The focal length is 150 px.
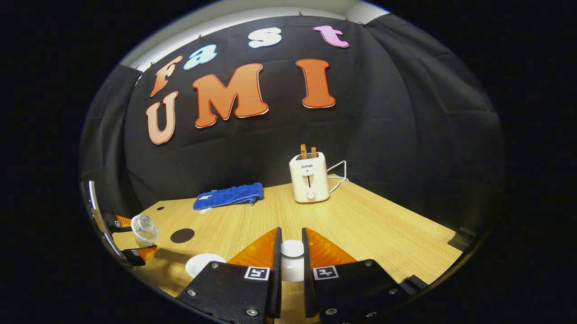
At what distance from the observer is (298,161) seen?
0.437 m

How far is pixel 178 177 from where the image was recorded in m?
0.611

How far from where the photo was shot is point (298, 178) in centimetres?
43.8

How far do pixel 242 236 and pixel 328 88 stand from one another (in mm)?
728

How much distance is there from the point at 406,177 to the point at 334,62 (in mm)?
730

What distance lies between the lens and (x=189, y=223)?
37.2 centimetres

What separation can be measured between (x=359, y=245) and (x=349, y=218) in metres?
0.105

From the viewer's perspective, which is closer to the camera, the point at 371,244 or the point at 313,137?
the point at 371,244

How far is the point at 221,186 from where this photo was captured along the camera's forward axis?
2.136 feet

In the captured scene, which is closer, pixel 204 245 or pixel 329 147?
pixel 204 245

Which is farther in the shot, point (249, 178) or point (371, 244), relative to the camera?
point (249, 178)

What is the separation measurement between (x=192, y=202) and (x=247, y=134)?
47.3 centimetres

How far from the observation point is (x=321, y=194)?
430 millimetres

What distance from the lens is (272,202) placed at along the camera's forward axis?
50.8 centimetres

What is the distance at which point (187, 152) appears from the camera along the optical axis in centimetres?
59.1

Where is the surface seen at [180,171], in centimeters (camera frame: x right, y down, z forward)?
(-57.1, 3.2, 60.6)

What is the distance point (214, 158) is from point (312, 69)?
66.7 cm

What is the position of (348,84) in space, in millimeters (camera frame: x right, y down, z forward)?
(289, -455, 566)

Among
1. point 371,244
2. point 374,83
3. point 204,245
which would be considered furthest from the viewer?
point 374,83

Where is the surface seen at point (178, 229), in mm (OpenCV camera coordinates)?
(-364, 238, 326)

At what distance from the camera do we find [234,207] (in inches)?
19.81

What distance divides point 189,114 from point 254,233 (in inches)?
26.23

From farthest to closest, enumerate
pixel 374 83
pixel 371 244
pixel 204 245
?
pixel 374 83 > pixel 204 245 > pixel 371 244
